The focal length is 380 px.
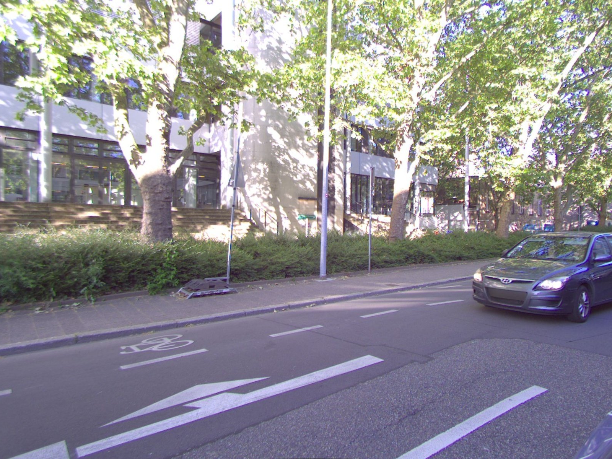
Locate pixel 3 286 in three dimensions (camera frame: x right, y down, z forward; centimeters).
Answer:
(-495, 90, 635)

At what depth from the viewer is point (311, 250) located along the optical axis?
11315 mm

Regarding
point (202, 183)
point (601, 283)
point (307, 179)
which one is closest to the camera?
point (601, 283)

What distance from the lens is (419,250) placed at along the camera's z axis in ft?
45.0

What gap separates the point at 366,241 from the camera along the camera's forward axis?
1357 cm

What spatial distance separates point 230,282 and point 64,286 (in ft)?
10.7

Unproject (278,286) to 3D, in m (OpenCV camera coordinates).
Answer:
(-0.66, 1.33, 9.29)

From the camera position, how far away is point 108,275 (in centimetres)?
759

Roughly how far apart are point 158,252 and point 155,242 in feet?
0.93

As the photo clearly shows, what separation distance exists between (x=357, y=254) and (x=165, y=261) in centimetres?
601

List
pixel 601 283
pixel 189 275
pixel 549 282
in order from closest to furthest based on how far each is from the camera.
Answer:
pixel 549 282
pixel 601 283
pixel 189 275

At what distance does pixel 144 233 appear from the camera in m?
8.62

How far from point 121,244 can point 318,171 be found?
568 inches

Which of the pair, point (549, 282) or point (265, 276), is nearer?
point (549, 282)

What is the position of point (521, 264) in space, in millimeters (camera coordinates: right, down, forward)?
(3828, 588, 6646)

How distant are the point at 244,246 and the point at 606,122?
29414mm

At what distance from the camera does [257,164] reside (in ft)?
62.7

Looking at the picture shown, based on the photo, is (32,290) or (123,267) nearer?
(32,290)

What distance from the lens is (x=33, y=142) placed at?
58.3 feet

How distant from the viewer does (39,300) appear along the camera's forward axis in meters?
6.80

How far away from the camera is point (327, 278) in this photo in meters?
10.5

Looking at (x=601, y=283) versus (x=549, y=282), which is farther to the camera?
(x=601, y=283)

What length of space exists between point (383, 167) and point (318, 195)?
12.6 metres
